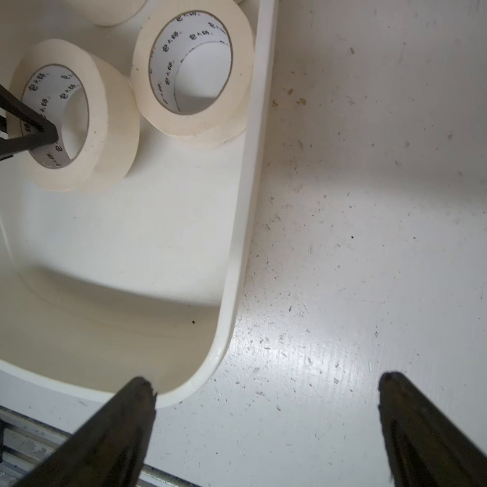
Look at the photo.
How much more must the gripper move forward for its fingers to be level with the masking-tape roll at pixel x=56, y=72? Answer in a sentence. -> Along the gripper's pointing direction, the masking-tape roll at pixel x=56, y=72 lies ahead of the fingertips by 22.5 cm.
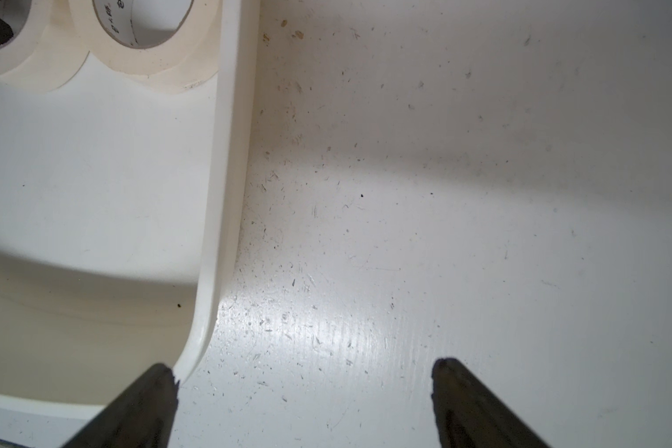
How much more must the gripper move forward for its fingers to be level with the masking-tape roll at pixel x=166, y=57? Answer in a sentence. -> Along the gripper's pointing direction, the masking-tape roll at pixel x=166, y=57 lies ahead of the fingertips by 16.4 cm.
